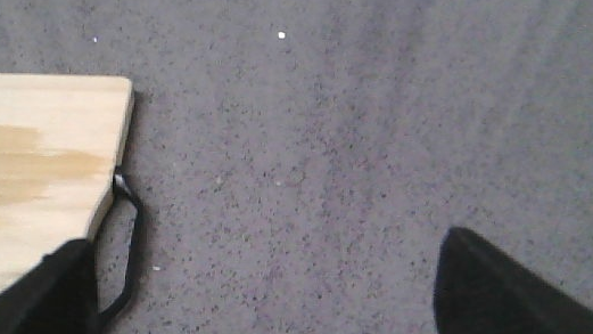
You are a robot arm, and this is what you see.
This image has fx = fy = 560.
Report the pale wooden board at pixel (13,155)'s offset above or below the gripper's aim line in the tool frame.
Down by 2.6 inches
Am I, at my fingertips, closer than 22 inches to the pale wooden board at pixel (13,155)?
Yes
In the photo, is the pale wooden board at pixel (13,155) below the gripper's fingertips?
No
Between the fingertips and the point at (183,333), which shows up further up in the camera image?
The fingertips
